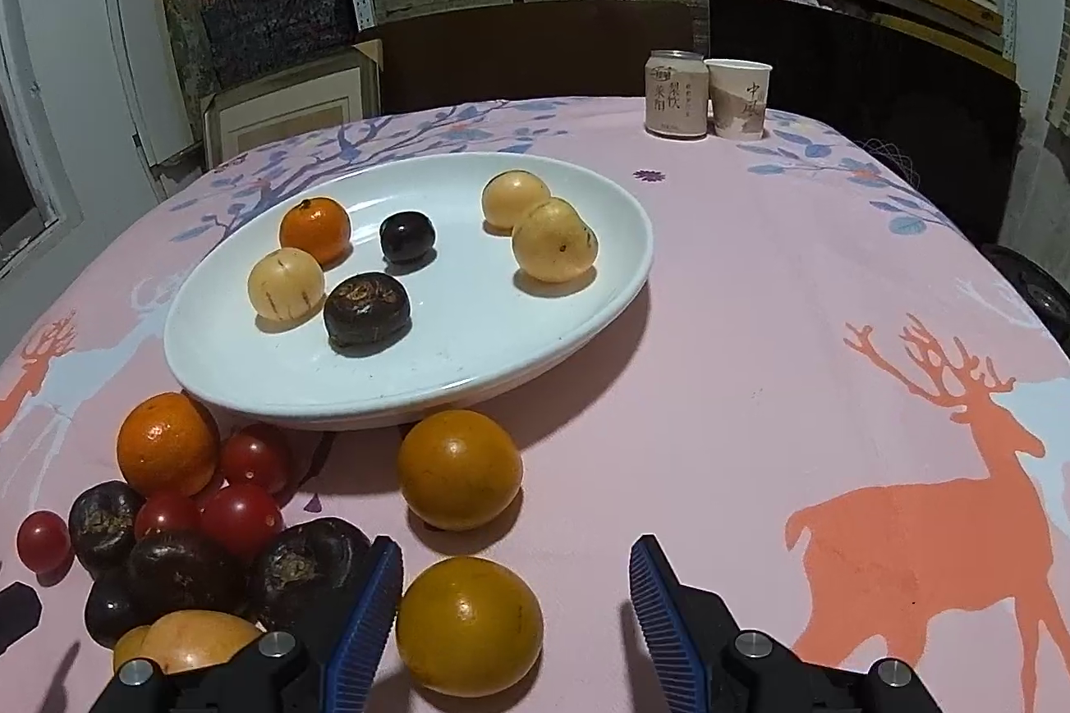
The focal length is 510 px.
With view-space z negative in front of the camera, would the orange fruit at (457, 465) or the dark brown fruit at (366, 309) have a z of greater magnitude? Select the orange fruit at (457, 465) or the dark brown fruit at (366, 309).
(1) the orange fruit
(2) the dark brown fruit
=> (2) the dark brown fruit
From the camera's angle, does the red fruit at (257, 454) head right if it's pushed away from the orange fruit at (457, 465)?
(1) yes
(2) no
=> (2) no
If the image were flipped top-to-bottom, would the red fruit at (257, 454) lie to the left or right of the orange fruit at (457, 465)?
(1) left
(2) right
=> (1) left
